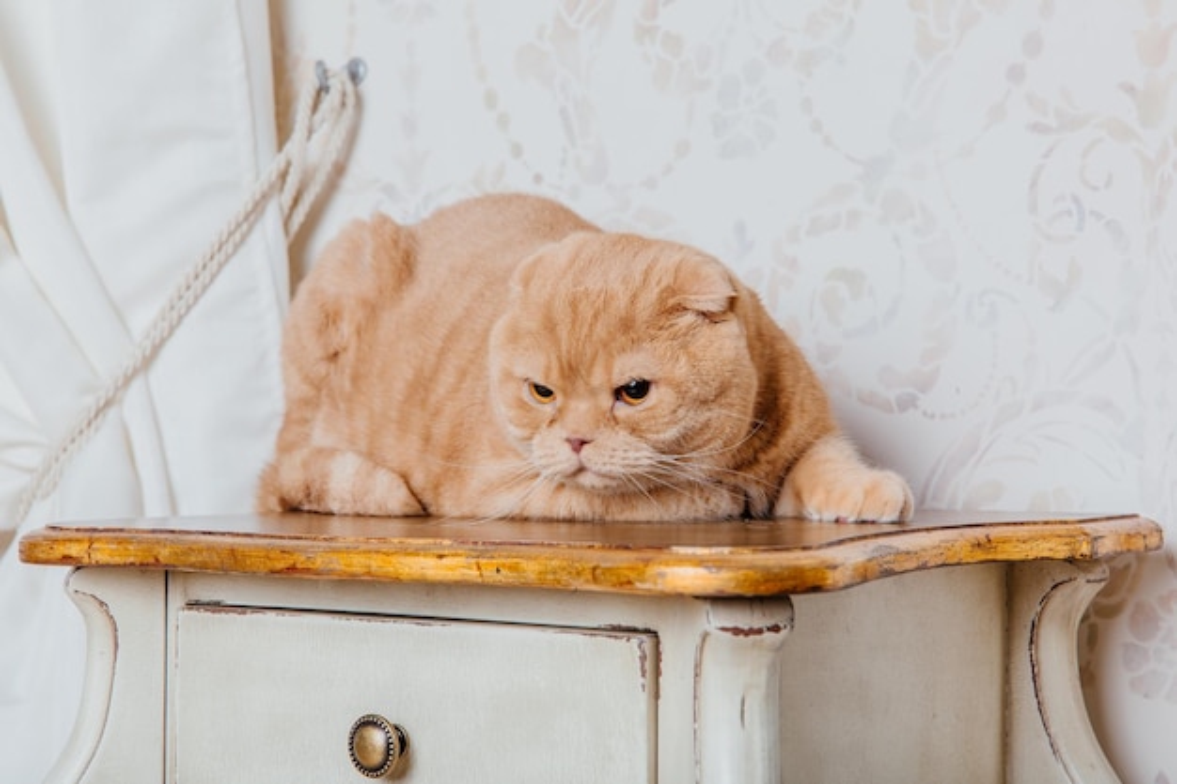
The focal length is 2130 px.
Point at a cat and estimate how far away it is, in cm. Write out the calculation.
Location: (551, 382)
Opposite edges: (286, 343), (901, 478)
Size in pixels = √((901 - 286)² + (478 - 343)²) = 630 px
Physical size ≈ 36.0 cm
Depth = focal length · physical size / size in pixels = 2130 · 36.0 / 630 = 121.7 cm
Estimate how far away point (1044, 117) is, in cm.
132.9
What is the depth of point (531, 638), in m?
1.026
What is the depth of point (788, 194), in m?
1.415
